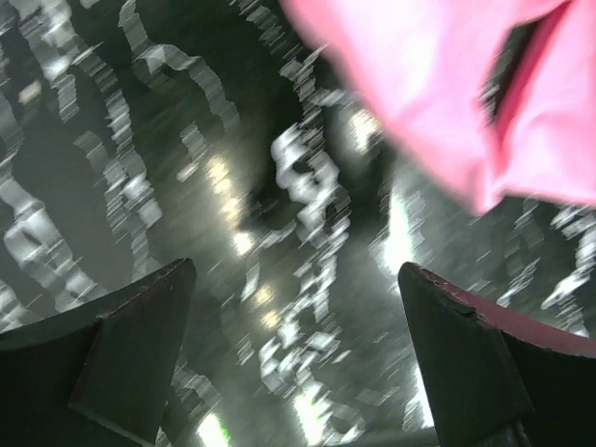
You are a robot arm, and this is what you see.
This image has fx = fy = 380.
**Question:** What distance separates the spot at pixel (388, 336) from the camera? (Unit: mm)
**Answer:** About 223 mm

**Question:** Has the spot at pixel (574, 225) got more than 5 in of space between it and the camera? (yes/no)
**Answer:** Yes

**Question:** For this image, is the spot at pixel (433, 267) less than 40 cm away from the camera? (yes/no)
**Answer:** Yes

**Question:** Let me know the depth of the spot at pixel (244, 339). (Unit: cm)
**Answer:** About 22.9 cm

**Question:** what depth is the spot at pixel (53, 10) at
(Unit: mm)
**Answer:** About 184 mm

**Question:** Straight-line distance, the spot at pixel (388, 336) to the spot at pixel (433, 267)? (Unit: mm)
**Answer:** About 50 mm

